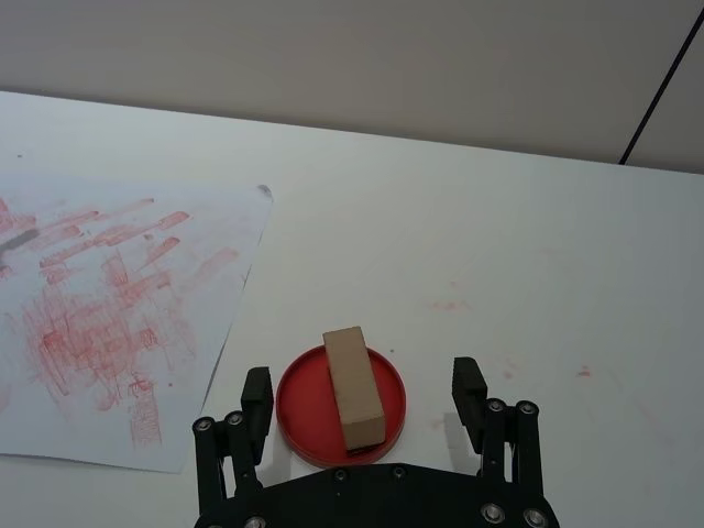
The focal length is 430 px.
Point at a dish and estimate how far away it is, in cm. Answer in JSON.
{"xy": [295, 410], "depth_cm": 20.9}
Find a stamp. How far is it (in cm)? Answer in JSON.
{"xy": [352, 385], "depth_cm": 19.3}
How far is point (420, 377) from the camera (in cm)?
23.3
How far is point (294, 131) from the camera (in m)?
0.388
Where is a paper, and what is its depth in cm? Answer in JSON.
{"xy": [100, 309], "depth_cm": 25.3}
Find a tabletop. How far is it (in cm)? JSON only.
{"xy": [451, 307], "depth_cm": 26.8}
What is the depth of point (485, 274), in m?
0.287
